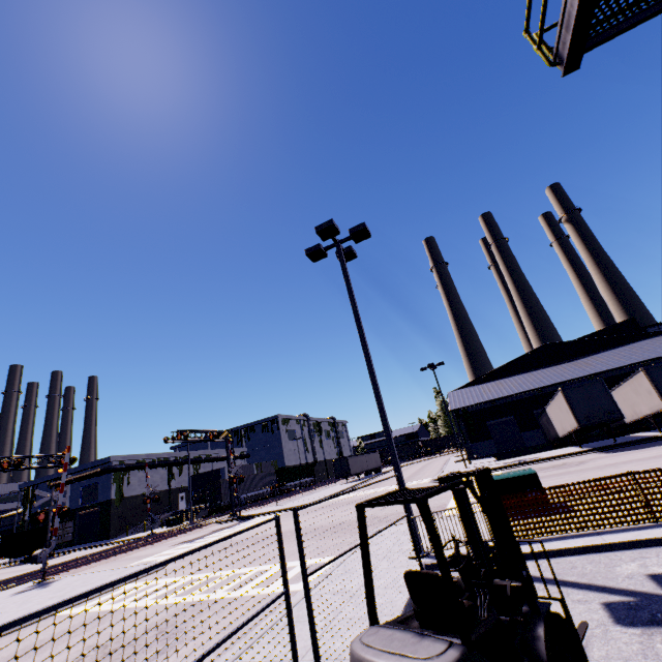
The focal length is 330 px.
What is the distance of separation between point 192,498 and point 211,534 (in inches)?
1454

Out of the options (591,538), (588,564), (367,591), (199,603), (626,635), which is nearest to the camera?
(367,591)

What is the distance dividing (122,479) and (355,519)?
46.0 m

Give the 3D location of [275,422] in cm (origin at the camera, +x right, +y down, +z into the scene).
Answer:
(-1218, 2015, 7288)

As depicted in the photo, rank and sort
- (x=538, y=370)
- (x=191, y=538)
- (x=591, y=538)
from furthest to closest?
1. (x=538, y=370)
2. (x=191, y=538)
3. (x=591, y=538)

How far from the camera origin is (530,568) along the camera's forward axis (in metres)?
6.61

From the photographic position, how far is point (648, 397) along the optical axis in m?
22.6

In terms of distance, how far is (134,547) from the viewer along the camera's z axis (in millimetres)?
26062

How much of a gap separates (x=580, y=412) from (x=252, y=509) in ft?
113

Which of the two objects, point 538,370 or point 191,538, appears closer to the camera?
point 191,538

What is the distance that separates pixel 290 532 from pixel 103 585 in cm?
1926

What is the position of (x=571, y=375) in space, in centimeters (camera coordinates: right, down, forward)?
(2317, 434, 3189)

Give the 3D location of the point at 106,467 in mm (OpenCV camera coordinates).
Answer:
(-31882, 19276, 46906)

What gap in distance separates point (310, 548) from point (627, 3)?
16790 mm

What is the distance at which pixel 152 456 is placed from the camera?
53219mm

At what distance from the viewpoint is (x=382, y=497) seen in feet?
12.7

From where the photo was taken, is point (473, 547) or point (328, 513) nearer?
point (473, 547)

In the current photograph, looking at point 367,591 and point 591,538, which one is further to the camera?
point 591,538

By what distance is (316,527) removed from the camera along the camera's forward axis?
18266mm

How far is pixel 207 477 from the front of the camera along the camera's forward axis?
188 feet

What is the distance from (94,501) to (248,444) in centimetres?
3097

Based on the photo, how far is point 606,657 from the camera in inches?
150

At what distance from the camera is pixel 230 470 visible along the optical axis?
35406 millimetres
